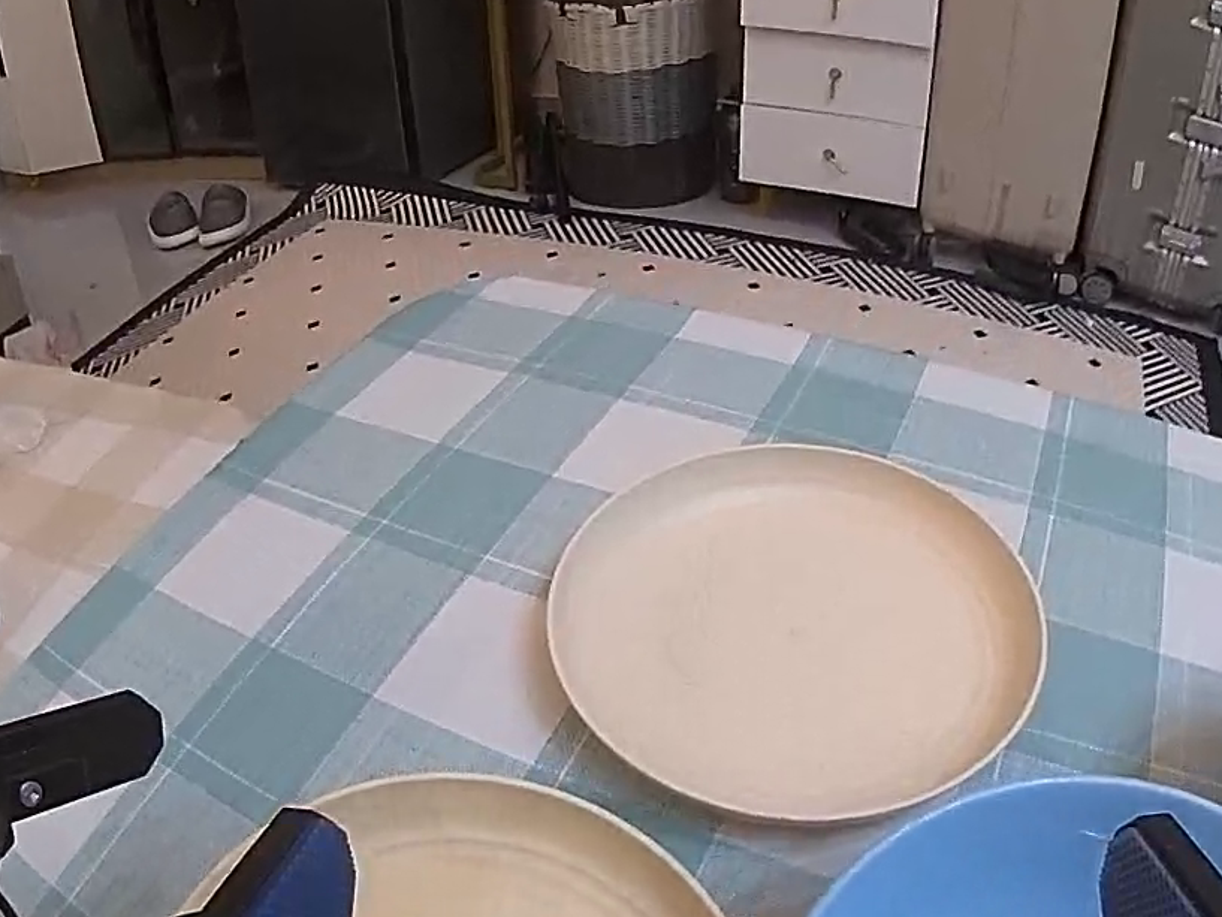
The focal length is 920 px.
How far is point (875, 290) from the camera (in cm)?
143.4
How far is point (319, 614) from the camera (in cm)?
35.4
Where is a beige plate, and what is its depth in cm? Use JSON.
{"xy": [805, 636], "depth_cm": 34.9}
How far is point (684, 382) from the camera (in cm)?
47.9
